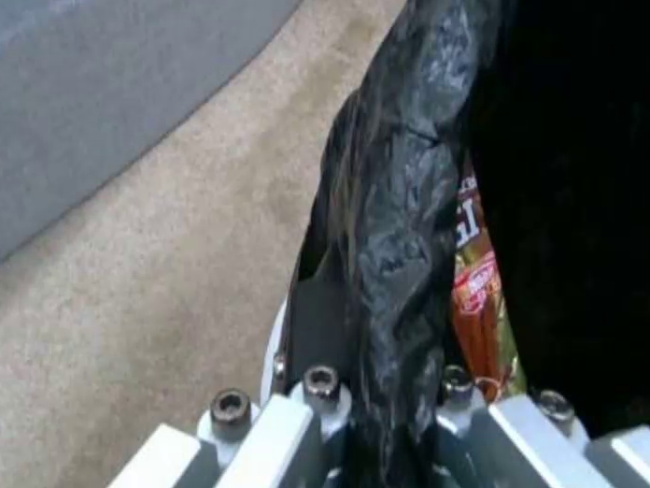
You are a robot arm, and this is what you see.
Question: Estimate how far from the lens the spot at x=182, y=101 is. [metres]
Answer: 0.590m

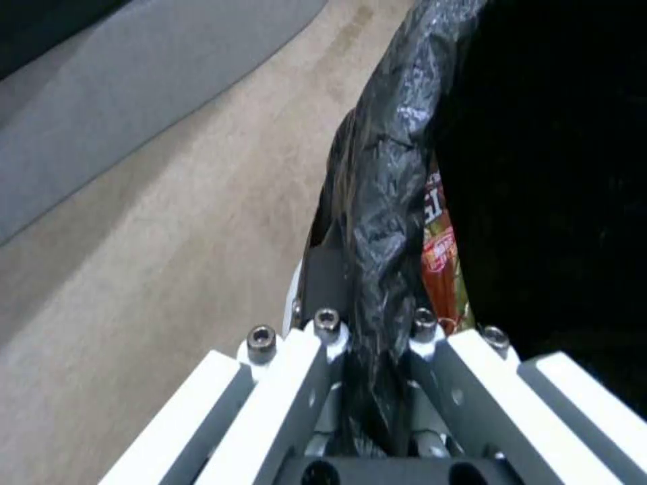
Question: Estimate how far from the lens the spot at x=49, y=186 is. [metres]
Answer: 0.487m

